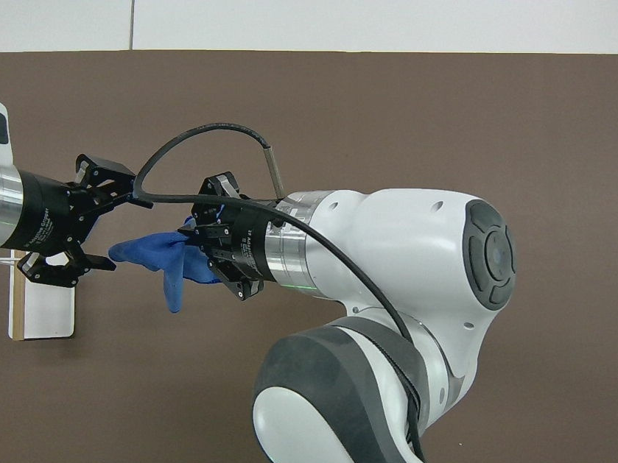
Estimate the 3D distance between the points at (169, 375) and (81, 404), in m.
0.145
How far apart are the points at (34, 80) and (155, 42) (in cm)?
22.2
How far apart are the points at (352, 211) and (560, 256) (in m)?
0.616
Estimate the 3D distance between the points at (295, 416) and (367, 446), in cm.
4.4
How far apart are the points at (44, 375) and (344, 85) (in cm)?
71.0
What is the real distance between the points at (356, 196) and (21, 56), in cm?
85.8
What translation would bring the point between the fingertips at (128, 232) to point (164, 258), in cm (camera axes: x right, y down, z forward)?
7.4, 3.2, -8.9
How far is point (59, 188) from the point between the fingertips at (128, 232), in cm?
13.0
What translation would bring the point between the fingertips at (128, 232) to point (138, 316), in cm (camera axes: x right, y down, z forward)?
-8.3, 12.4, 23.8
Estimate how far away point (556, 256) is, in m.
0.853
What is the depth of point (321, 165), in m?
0.878
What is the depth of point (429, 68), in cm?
89.1
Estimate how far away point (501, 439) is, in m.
0.823
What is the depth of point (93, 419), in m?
0.818
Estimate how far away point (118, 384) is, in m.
0.830
